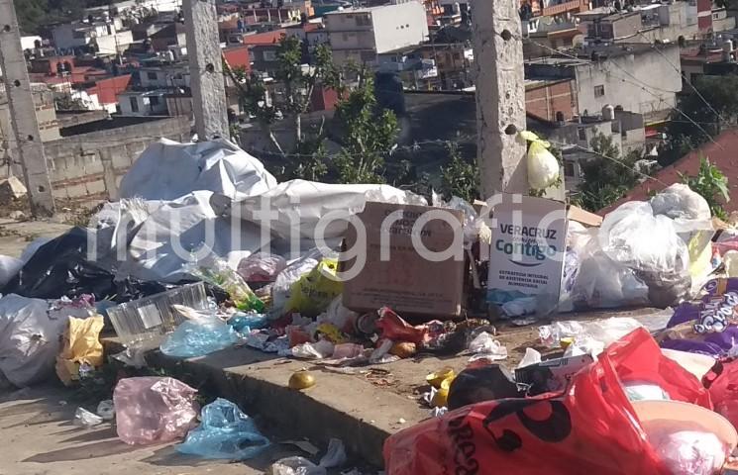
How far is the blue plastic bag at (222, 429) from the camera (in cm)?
404.7
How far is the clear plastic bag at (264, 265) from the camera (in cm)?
591.4
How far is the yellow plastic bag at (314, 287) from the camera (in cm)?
503.5
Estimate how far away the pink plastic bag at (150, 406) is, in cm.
428.1
